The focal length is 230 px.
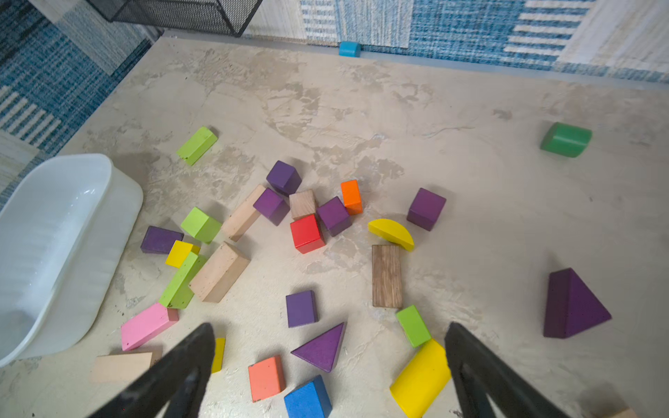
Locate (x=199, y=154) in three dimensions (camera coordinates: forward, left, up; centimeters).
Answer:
(38.0, 21.2, 7.9)

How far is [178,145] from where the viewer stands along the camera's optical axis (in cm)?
40.6

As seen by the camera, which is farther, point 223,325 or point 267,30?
point 267,30

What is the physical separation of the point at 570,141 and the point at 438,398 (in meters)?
0.284

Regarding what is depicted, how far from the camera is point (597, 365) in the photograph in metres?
0.201

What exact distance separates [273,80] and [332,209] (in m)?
0.284

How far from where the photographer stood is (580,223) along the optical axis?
245 mm

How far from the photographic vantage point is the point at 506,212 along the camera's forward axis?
0.861ft

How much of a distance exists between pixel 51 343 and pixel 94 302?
0.156 ft

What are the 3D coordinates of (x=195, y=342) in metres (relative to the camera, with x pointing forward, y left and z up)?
(0.084, 0.049, -0.045)

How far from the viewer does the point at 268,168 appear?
350 millimetres

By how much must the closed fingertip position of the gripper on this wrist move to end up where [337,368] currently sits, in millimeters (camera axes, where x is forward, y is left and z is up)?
(142, -6, -101)

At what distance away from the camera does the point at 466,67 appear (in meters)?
0.364

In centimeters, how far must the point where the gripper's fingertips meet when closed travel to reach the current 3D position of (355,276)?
17.6

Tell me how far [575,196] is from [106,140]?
0.729m

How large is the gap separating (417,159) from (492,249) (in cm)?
13.0

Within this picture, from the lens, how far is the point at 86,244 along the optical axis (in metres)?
0.285

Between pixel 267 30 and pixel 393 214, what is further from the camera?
pixel 267 30

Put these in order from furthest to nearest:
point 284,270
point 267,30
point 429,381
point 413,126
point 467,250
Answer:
point 267,30 → point 413,126 → point 284,270 → point 467,250 → point 429,381

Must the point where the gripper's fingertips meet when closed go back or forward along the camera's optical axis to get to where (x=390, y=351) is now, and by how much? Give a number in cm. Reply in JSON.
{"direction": "forward", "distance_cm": 13.8}

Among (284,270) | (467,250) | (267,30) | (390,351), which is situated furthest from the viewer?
(267,30)

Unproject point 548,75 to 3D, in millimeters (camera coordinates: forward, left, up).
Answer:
(330, -307, 174)

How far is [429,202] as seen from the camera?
253mm

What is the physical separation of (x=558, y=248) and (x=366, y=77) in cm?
32.7

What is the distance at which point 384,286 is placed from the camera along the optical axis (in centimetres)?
24.3

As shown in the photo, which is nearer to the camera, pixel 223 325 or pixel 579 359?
pixel 579 359

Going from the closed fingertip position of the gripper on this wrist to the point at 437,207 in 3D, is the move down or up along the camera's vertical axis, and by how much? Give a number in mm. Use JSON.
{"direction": "up", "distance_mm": 51}
